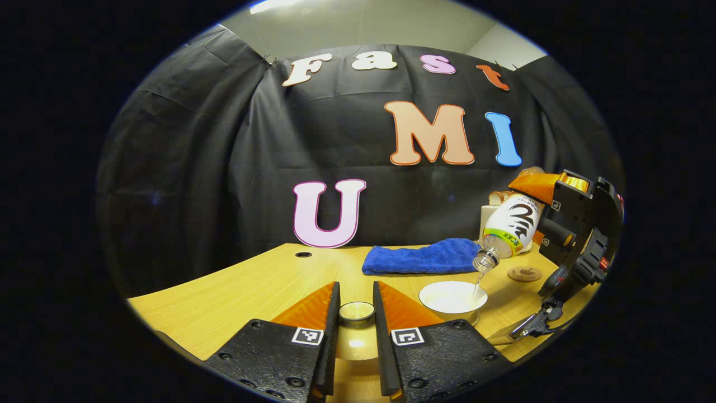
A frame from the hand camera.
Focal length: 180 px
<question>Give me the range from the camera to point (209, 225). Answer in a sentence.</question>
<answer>It's roughly 48.2 cm from the lens.</answer>
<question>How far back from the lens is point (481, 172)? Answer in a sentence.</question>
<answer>That's 62.6 cm.</answer>
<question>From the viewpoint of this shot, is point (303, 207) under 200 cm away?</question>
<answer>yes</answer>
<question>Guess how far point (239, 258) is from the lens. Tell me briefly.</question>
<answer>58.6 cm or so.</answer>
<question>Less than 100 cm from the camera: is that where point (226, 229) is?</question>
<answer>yes</answer>
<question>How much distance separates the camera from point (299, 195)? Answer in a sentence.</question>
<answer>I'd estimate 69.0 cm.</answer>
